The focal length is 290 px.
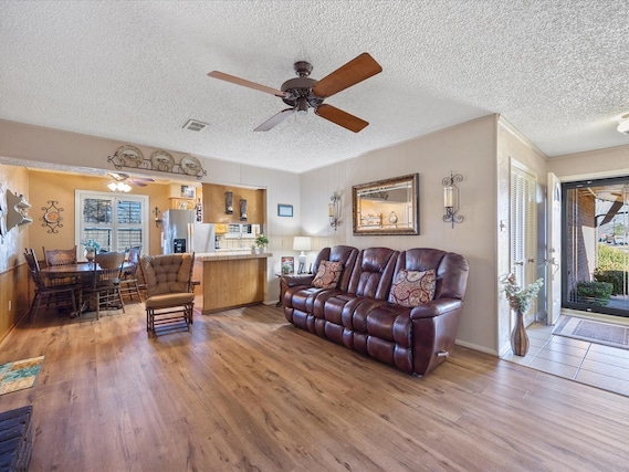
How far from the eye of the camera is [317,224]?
551cm

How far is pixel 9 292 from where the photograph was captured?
3.99 meters

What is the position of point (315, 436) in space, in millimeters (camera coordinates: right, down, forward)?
(7, 1327, 1904)

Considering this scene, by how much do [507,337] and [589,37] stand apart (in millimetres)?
2895

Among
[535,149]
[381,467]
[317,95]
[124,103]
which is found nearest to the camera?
[381,467]

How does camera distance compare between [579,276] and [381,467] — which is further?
[579,276]

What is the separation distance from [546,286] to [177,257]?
18.1 ft

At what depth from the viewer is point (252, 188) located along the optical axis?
5464 mm

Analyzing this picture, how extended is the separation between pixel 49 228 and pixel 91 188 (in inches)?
43.5

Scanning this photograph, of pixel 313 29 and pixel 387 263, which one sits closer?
pixel 313 29

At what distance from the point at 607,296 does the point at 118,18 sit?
676 cm

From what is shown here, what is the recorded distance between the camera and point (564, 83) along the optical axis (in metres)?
2.46

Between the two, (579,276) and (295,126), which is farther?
(579,276)

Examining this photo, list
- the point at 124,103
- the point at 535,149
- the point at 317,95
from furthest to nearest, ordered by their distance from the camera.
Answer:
1. the point at 535,149
2. the point at 124,103
3. the point at 317,95

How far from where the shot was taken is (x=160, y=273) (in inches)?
163

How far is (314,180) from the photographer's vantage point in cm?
557

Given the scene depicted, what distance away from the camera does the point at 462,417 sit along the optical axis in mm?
2100

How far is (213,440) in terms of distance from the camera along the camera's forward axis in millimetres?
1859

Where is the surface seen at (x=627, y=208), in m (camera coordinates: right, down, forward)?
(4.69, -0.42, 4.37)

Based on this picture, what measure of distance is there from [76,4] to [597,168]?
630cm

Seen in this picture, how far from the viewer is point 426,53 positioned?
2050 mm

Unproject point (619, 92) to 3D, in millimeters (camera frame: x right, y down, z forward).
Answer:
(2748, -1296, 2622)

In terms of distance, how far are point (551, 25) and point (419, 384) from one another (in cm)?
277
